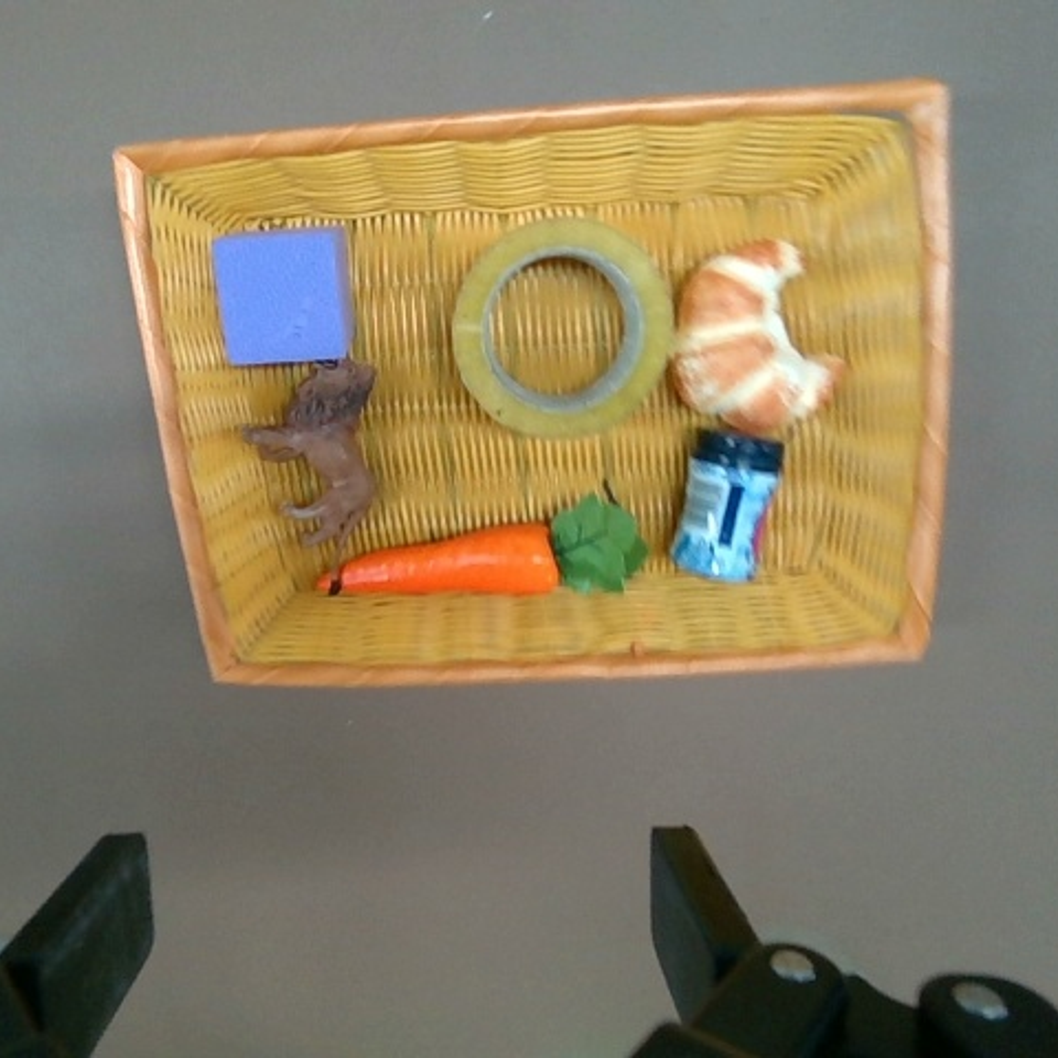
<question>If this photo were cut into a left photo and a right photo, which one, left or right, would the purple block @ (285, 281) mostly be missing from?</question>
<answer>right</answer>
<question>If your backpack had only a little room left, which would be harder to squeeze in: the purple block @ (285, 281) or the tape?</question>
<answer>the tape</answer>
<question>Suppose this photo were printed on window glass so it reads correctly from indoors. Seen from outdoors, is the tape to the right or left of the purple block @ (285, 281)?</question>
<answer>left</answer>
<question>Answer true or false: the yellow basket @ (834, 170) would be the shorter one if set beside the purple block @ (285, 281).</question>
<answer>false</answer>
